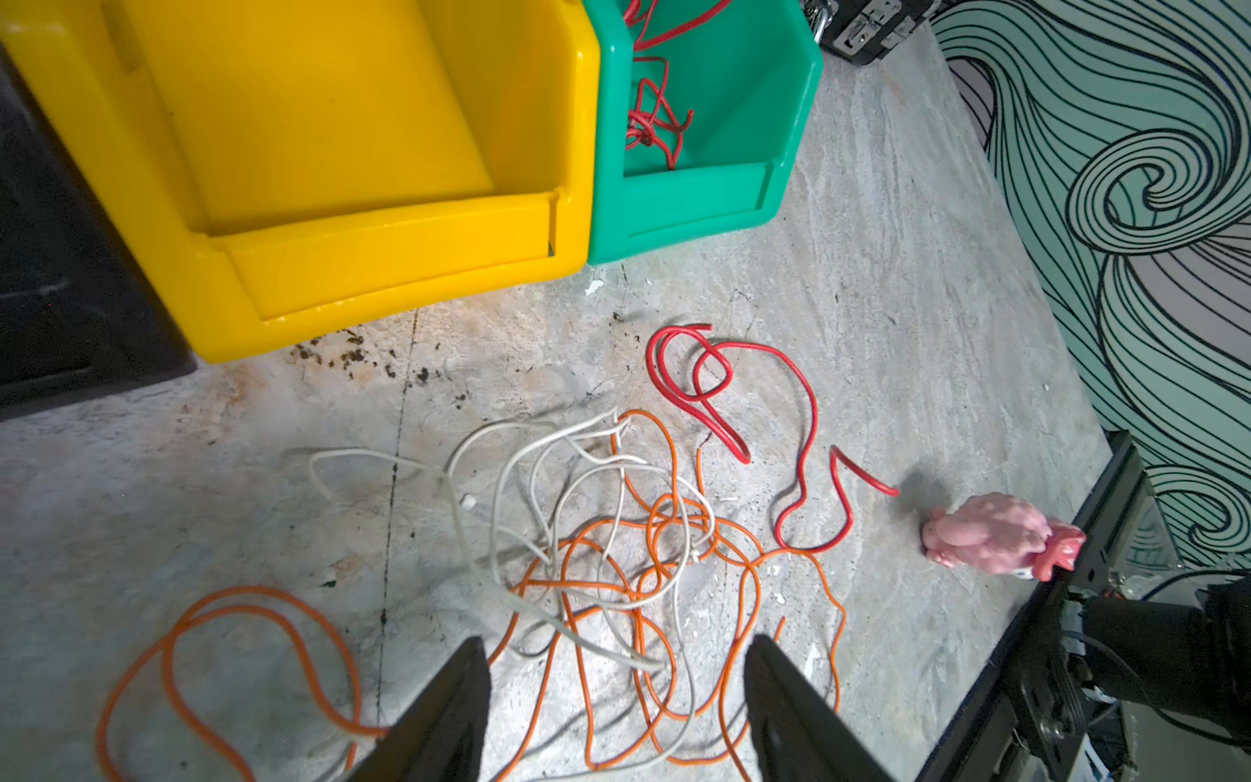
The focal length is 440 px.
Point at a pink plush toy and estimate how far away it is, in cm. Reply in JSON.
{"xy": [988, 538], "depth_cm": 23.5}
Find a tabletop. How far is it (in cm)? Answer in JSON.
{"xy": [880, 271], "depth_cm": 32.6}
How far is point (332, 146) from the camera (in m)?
0.162
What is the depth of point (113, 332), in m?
0.097
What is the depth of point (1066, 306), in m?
0.508
